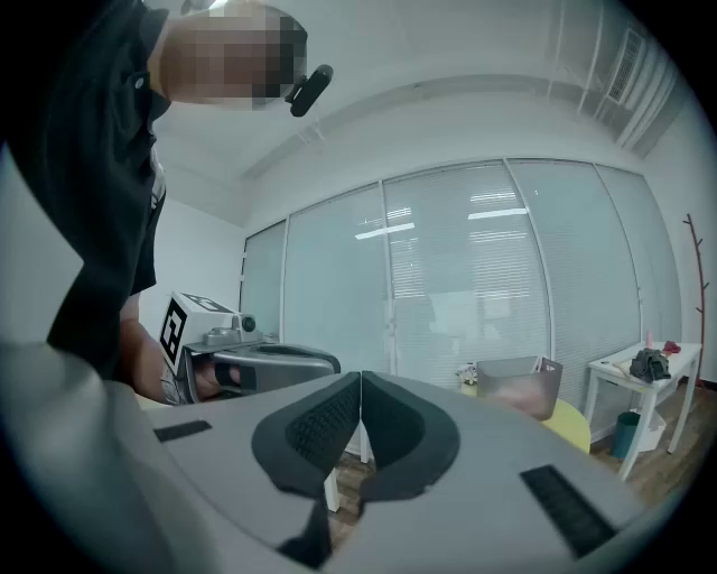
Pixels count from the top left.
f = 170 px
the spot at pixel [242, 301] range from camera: 196.8 cm
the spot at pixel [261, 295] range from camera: 178.4 cm
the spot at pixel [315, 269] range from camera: 148.5 cm
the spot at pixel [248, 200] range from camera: 222.0 cm
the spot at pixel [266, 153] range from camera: 177.3 cm
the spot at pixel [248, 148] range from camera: 168.3 cm
